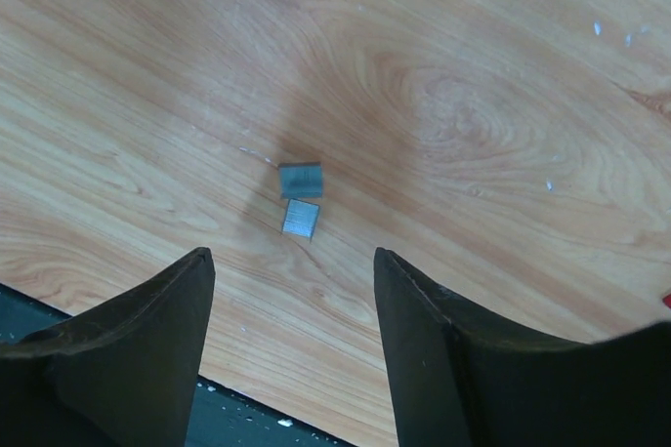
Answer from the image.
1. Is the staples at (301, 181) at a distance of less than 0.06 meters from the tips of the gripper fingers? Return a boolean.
true
